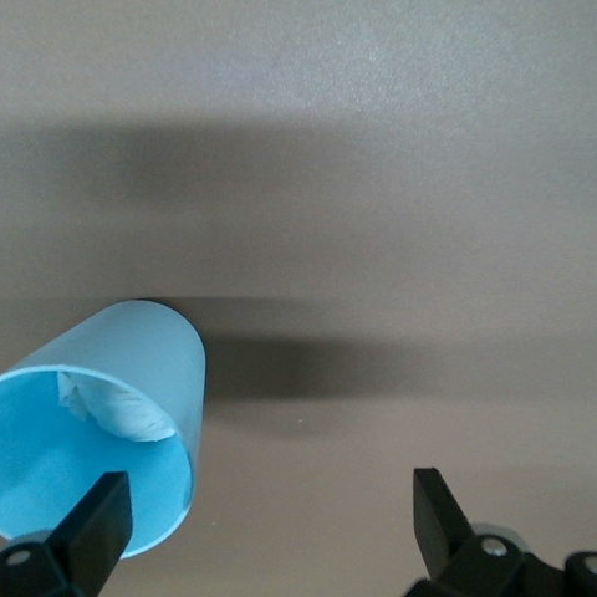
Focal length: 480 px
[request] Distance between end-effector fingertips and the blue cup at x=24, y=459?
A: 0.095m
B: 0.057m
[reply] A
